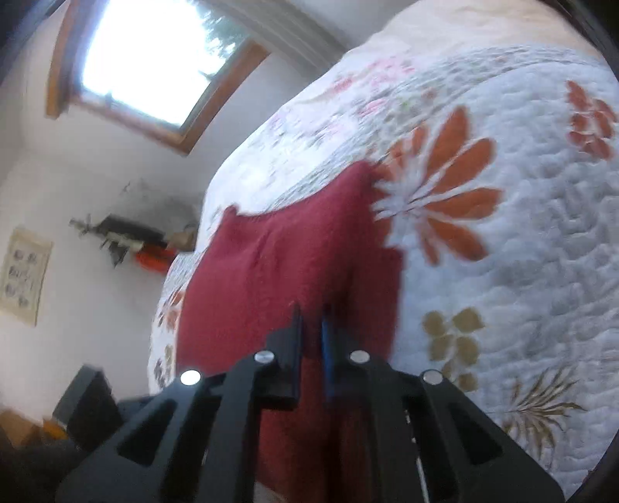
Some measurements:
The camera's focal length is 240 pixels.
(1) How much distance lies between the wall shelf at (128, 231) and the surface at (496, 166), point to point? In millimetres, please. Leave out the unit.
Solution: 2555
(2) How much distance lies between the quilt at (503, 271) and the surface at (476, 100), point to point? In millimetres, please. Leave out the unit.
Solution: 184
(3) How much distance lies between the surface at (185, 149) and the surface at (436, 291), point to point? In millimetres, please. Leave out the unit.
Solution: 2524
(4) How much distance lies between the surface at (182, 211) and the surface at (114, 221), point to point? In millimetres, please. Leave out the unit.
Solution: 1078
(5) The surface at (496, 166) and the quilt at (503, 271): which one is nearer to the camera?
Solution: quilt at (503, 271)
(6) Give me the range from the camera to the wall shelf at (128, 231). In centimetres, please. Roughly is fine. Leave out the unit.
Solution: 180
